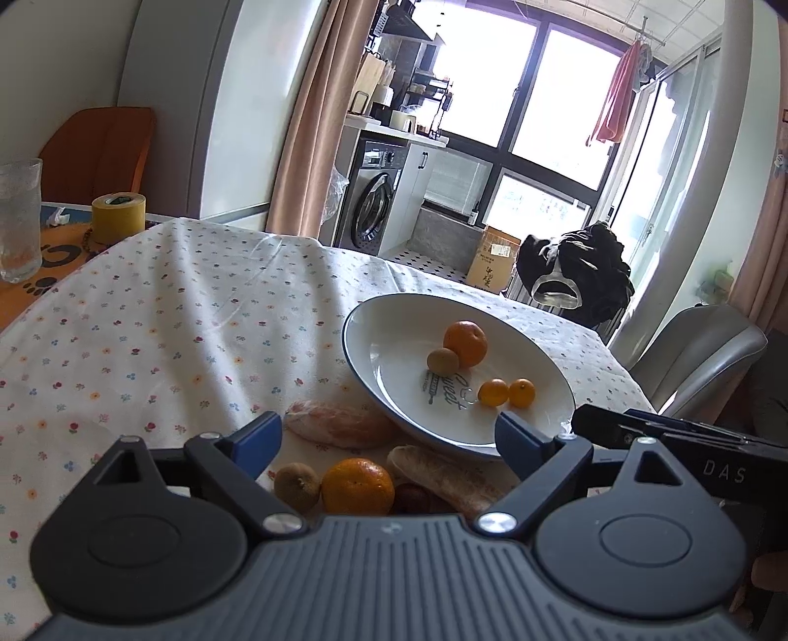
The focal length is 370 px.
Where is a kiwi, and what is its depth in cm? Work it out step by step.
Location: (443, 361)
Opposite edges: (427, 363), (458, 361)
Size in the image = √((458 − 427)² + (363 − 361)²) = 31 px
True size ≈ 2.8 cm
Distance = focal length × true size ÷ size in the image = 370 × 2.8 ÷ 31 = 33.4 cm
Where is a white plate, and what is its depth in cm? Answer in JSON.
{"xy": [394, 325], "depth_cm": 33.9}
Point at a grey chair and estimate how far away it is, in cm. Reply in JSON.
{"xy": [699, 355], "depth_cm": 83.5}
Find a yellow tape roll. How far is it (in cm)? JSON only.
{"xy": [119, 218], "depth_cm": 35.3}
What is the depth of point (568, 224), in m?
2.51
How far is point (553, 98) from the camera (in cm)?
210.6
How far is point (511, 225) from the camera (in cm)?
269.3
